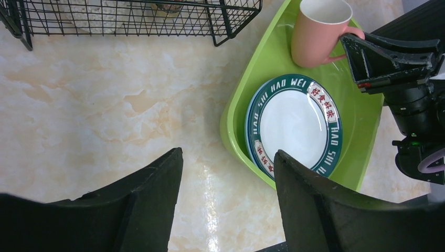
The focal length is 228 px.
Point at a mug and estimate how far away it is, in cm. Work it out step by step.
Location: (315, 31)
Opposite edges: (292, 34), (363, 34)
Apparent size = 363 - 292 = 71 px
True size ≈ 11.0 cm
Distance = focal length × true size / apparent size = 228 × 11.0 / 71 = 35.3 cm
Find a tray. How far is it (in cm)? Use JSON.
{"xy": [263, 68], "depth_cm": 41.5}
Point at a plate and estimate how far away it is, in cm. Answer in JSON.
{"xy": [294, 123], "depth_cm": 41.1}
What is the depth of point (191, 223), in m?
0.33
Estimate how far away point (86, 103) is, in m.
0.28
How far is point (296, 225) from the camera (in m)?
0.10
